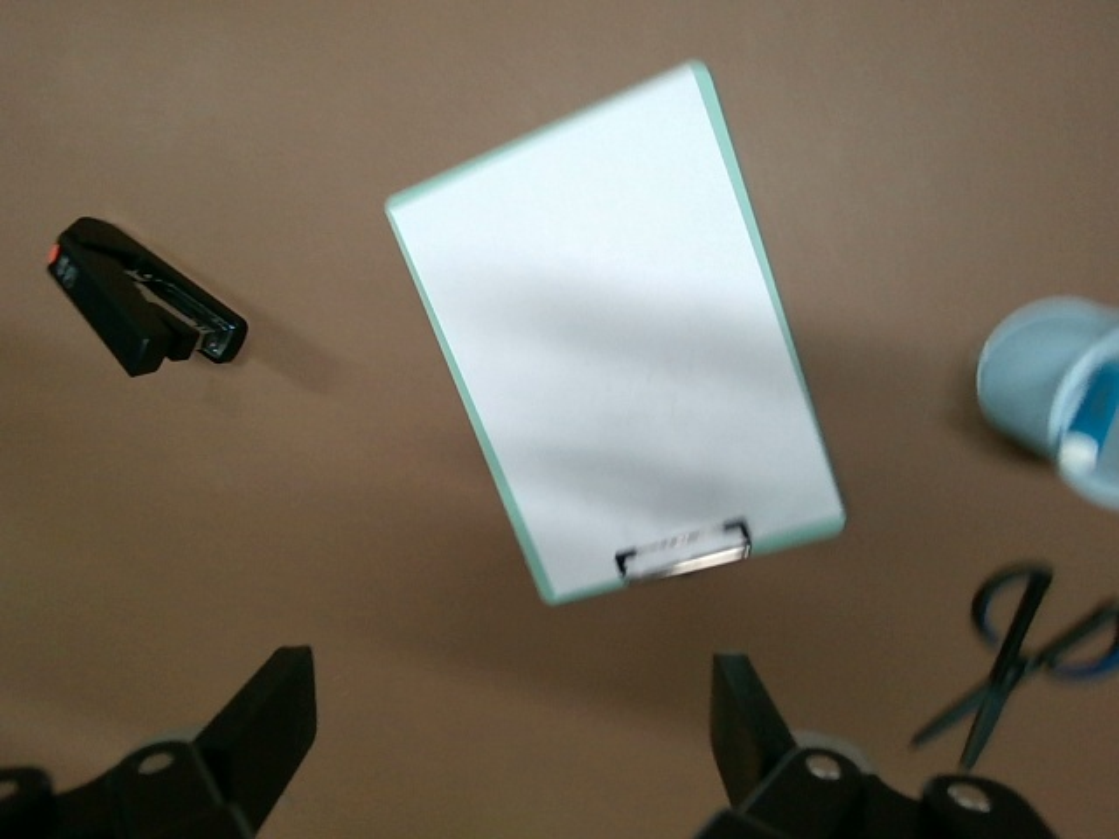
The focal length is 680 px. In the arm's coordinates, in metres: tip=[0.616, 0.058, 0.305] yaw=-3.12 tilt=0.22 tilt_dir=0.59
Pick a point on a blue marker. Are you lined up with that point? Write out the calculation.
Blue marker: pixel (1081, 444)
Where the gripper would land: (625, 406)
Offset right in the image: about 0.219 m
Offset up in the image: about 0.011 m (measured parallel to the ground, though from here the point appears below the landing spot)
Image right, in the arm's axes = (cos(yaw), sin(yaw)) = (cos(-3.12), sin(-3.12)) = (-1.000, -0.022)
Image up, in the arm's axes = (-sin(yaw), cos(yaw)) = (0.022, -1.000)
Move = offset right * image right + offset up * image up = 0.219 * (-1.000, -0.022) + 0.011 * (0.022, -1.000) = (-0.219, -0.016) m
Goal = tip + move = (0.616, 0.058) + (-0.219, -0.016) = (0.397, 0.042) m
Length of the move = sqrt((-0.219)^2 + (-0.016)^2) = 0.220 m
Lined up (within 0.02 m)? 0.220 >= 0.02, so no
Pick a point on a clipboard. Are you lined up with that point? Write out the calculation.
Clipboard: pixel (588, 266)
Where the gripper would land: (625, 406)
Offset right in the image: about -0.025 m
Offset up in the image: about 0.093 m
Image right, in the arm's axes = (cos(yaw), sin(yaw)) = (cos(-3.12), sin(-3.12)) = (-1.000, -0.022)
Image up, in the arm's axes = (-sin(yaw), cos(yaw)) = (0.022, -1.000)
Move = offset right * image right + offset up * image up = -0.025 * (-1.000, -0.022) + 0.093 * (0.022, -1.000) = (0.027, -0.092) m
Goal = tip + move = (0.616, 0.058) + (0.027, -0.092) = (0.643, -0.034) m
Length of the move = sqrt(0.027^2 + (-0.092)^2) = 0.096 m
Lined up (within 0.02 m)? 0.096 >= 0.02, so no
